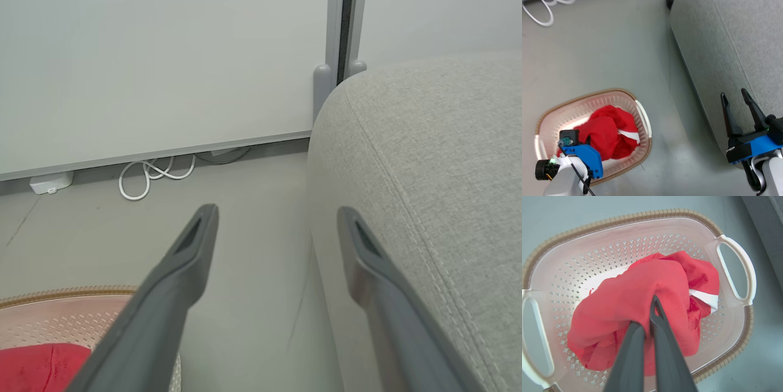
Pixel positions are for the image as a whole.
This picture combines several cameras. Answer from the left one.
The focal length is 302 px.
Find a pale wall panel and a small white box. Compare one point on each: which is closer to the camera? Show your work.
Pale wall panel: pixel (104, 66), depth ≈ 59.2 cm
Small white box: pixel (50, 182), depth ≈ 76.6 cm
Depths: 59.2 < 76.6
Closer to the camera: pale wall panel
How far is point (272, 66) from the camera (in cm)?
64.6
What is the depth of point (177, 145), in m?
0.74
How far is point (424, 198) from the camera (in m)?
0.21
